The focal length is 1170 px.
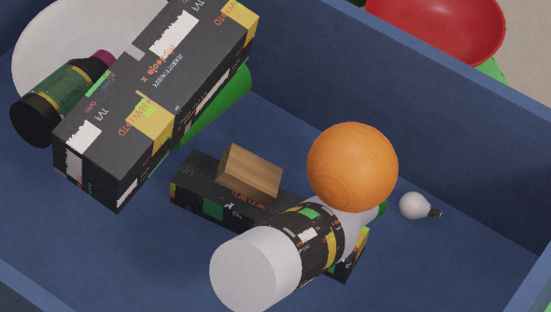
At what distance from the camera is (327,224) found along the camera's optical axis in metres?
0.96

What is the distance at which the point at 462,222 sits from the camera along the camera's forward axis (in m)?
1.11

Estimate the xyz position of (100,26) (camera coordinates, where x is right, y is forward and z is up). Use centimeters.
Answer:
(-17.2, 114.7, 12.7)

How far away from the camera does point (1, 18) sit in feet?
3.80

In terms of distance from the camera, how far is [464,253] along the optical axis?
1.09 m

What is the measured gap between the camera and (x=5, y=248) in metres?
1.05

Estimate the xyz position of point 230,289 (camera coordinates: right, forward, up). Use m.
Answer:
(-0.035, 0.903, -0.103)

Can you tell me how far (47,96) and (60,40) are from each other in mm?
141

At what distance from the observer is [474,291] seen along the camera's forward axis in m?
1.06

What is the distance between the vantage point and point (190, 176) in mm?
1076

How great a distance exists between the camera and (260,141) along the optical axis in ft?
3.78

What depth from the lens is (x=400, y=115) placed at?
1.08 metres

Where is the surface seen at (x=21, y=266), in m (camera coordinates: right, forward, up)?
(-0.227, 1.042, -0.099)
